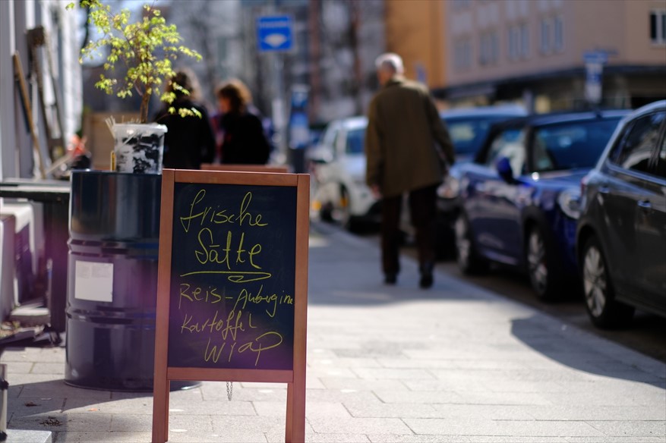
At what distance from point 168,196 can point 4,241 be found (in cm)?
362

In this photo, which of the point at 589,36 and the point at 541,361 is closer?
the point at 541,361

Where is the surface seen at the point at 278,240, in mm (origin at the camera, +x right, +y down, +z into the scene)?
(-231, 82, 5121)

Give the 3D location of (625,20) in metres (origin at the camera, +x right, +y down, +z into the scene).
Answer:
(3.88, -2.67, 16.11)

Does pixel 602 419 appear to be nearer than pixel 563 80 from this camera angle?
Yes

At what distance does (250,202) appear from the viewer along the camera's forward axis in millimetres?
5145

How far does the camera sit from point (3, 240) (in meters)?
8.25

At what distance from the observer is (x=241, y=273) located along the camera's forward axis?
514 centimetres

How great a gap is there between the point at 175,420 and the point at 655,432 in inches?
90.1

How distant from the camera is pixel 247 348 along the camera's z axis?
507 cm

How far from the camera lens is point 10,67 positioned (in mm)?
10523

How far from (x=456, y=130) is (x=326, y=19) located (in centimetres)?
6443

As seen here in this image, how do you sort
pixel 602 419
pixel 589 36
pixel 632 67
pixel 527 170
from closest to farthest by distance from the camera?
pixel 602 419
pixel 527 170
pixel 632 67
pixel 589 36

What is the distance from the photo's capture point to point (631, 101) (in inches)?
612

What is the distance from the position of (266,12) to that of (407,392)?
128 feet

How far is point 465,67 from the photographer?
201 ft

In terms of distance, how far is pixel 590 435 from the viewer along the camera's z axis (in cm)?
570

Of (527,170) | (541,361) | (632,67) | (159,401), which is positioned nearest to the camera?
(159,401)

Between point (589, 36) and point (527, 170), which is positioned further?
point (589, 36)

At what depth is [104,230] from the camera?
241 inches

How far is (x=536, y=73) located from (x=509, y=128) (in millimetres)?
38215

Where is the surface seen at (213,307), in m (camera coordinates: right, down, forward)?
(-0.51, 0.36, 5.12)

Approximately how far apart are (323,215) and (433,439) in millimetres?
17012
